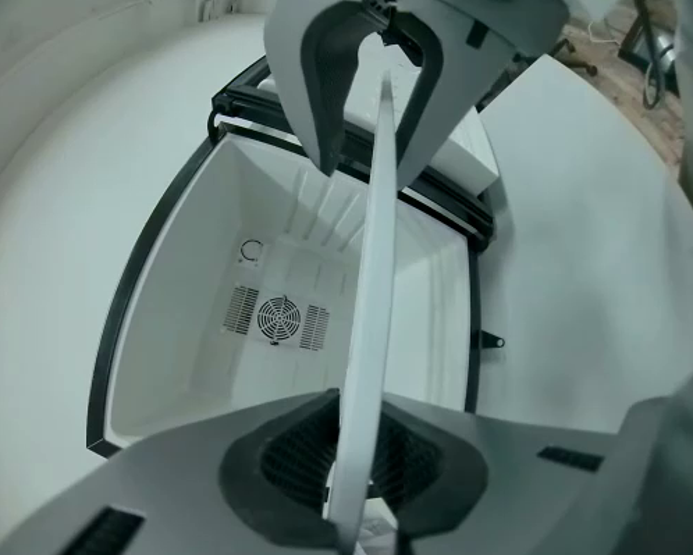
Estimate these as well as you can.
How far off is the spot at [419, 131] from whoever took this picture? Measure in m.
about 0.082 meters
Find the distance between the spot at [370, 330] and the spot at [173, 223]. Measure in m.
about 0.231 meters
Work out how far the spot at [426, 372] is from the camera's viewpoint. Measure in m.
about 0.309 meters
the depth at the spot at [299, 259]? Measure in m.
about 0.452 meters
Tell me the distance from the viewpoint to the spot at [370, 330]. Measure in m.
about 0.075 meters
